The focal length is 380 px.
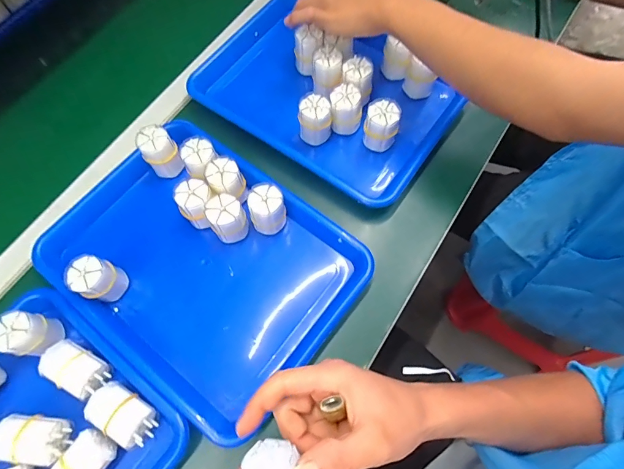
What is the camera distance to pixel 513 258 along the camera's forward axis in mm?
686

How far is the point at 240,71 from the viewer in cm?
53.4

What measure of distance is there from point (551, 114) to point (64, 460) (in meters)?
0.54

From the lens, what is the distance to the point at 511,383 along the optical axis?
318 mm

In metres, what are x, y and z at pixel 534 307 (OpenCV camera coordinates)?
(0.437, 0.143, 0.738)

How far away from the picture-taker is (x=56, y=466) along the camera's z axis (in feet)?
1.12

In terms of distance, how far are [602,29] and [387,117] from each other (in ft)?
5.33

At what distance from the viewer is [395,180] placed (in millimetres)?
459

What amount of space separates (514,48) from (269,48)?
13.50 inches

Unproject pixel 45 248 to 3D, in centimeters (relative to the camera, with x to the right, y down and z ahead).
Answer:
(-30.9, 1.7, 43.5)

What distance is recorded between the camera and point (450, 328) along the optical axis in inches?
43.74

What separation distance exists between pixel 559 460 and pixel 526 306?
20.74 inches

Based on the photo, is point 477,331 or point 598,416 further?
point 477,331

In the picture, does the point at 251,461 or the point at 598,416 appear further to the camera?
the point at 598,416

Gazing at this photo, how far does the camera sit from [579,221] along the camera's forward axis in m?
0.58

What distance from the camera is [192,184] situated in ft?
1.37

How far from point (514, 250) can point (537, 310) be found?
0.16 m

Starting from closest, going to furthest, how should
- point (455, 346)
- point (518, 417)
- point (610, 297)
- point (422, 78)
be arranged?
point (518, 417), point (422, 78), point (610, 297), point (455, 346)

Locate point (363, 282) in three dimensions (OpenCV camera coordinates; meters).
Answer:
(0.057, 0.053, 0.415)

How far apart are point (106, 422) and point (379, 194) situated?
372 millimetres

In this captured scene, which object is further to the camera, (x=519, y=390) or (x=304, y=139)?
(x=304, y=139)

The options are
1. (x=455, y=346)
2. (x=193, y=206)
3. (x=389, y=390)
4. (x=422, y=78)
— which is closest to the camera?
(x=389, y=390)

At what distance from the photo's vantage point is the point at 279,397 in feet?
0.89
